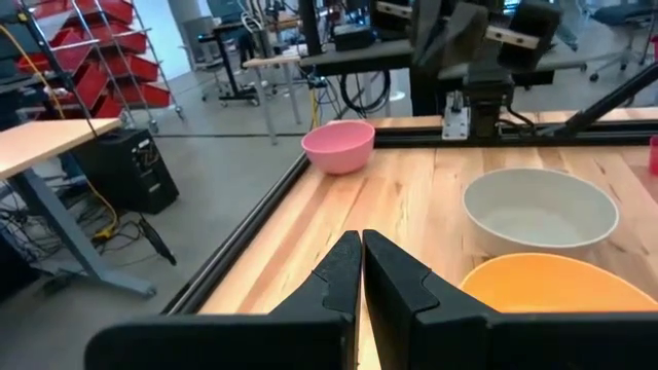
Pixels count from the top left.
I want to know how far the orange bowl at (524, 282) is from the camera. A rough figure will do.
Roughly 0.35 meters.
Determine whether the pink bowl at (345, 158) is narrower than 0.3 meters.
Yes.
Camera distance of the pink bowl at (345, 158)? A rough figure will do.
Roughly 0.65 meters.
